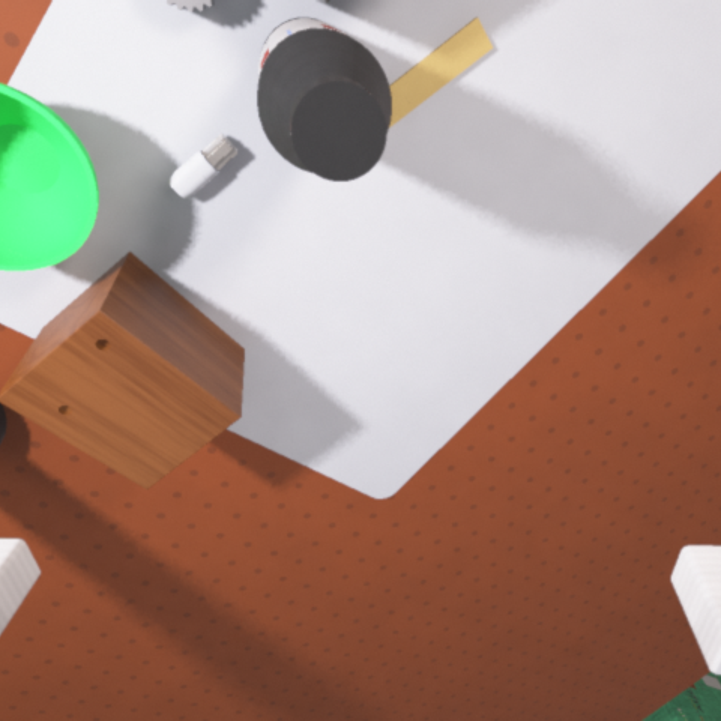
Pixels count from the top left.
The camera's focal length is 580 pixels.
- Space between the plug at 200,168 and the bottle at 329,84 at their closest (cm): 3.1
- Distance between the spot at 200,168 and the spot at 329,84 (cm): 16.9
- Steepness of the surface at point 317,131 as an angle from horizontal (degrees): 0
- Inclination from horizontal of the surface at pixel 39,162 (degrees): 0
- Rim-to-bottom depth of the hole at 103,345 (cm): 0.4
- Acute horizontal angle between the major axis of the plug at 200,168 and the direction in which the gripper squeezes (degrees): 36
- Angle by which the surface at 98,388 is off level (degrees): 0
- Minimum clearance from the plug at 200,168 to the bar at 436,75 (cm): 6.5
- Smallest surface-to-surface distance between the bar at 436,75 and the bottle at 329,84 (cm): 0.5
